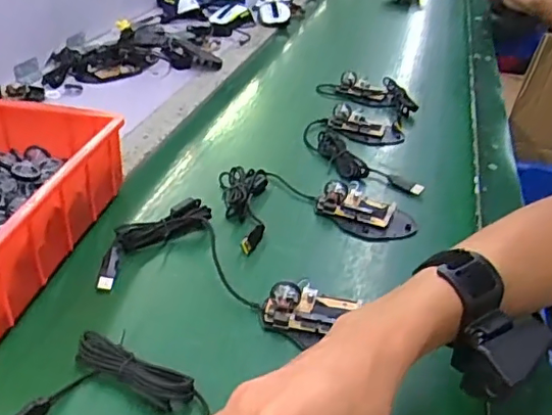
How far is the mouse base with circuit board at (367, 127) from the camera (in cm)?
81.1
